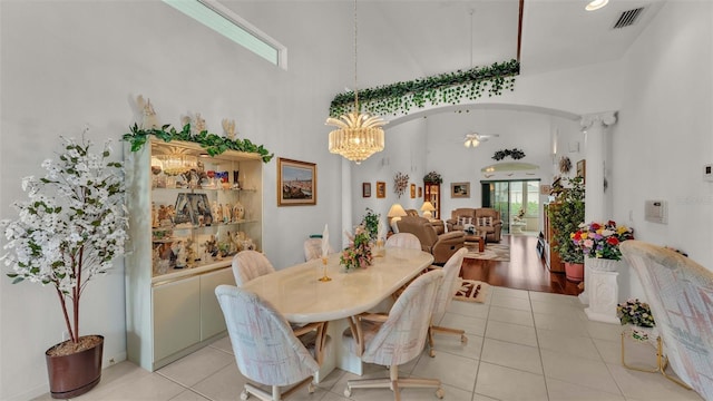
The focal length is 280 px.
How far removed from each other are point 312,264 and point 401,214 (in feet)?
18.3

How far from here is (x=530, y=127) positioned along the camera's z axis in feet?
33.7

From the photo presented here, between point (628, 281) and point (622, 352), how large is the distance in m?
1.44

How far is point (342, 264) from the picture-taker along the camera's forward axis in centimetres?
273

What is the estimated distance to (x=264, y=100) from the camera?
389 cm

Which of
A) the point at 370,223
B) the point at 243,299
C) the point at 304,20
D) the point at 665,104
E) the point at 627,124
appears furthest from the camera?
the point at 370,223

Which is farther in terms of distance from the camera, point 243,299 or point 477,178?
point 477,178

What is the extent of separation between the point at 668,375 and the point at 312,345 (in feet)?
9.07

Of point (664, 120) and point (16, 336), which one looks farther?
point (664, 120)

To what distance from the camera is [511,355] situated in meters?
2.54

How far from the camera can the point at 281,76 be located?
165 inches

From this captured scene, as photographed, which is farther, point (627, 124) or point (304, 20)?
point (304, 20)

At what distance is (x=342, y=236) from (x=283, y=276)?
3.13m

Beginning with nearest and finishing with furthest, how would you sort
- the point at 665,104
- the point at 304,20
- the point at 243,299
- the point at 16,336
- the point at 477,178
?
the point at 243,299, the point at 16,336, the point at 665,104, the point at 304,20, the point at 477,178

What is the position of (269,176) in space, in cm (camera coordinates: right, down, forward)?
(-124, -34, 403)

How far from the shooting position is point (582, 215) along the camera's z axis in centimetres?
469

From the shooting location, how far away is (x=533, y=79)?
3.88m

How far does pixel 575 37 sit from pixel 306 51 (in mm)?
3637

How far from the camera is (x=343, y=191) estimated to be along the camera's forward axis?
217 inches

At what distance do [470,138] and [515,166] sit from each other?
317 cm

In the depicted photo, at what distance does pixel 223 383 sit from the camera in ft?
7.22

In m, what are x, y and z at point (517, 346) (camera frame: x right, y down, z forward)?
(1.52, 1.39, 2.70)

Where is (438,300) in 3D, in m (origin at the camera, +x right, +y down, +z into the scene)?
(0.69, 0.84, 2.40)
